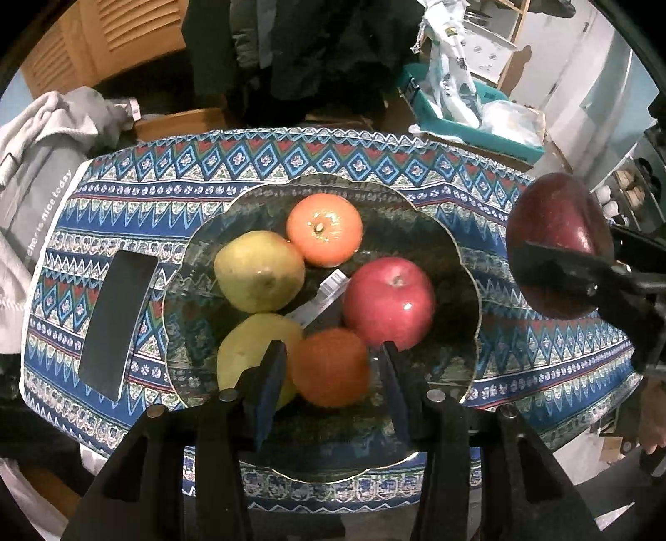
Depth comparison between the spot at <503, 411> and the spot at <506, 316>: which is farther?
spot at <506, 316>
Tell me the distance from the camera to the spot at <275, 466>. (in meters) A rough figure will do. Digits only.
0.13
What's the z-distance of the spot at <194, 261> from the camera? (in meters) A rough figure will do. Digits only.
0.19
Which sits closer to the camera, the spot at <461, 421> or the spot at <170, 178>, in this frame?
spot at <461, 421>
